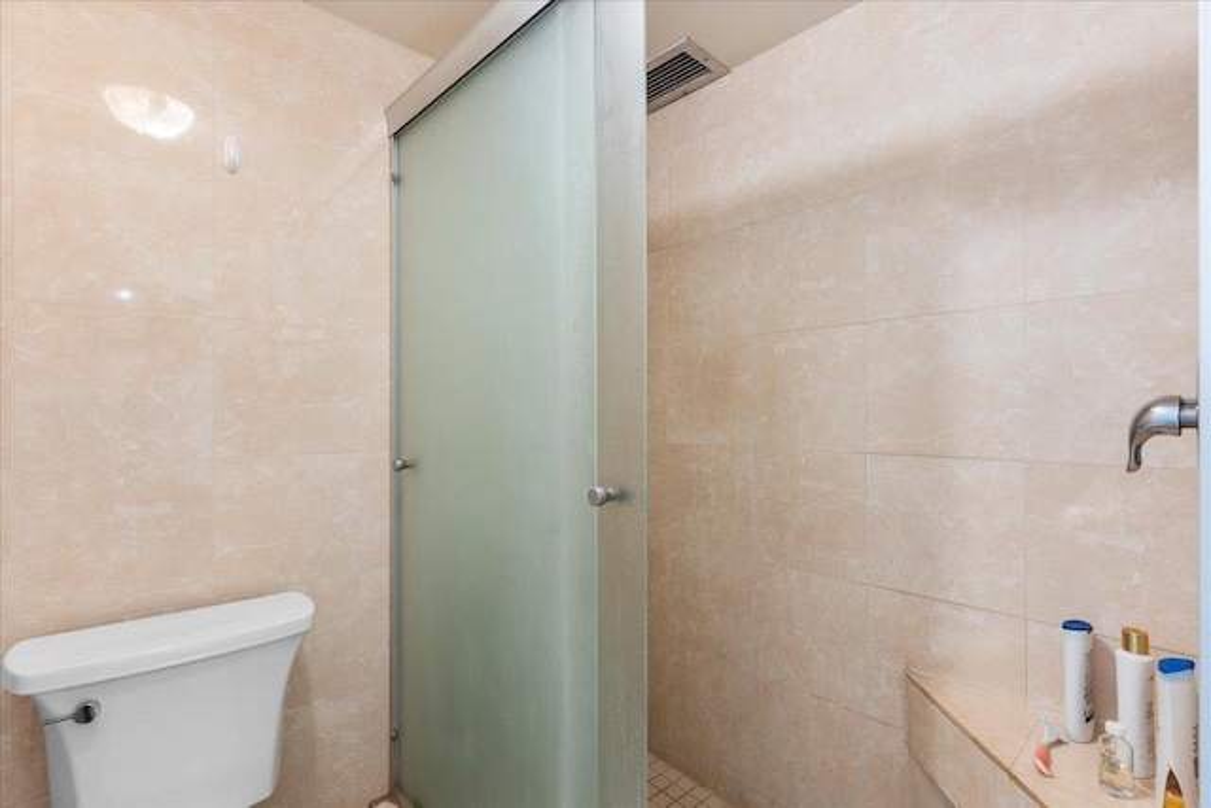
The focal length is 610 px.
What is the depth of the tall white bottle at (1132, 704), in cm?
100.2
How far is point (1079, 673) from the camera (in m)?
1.092
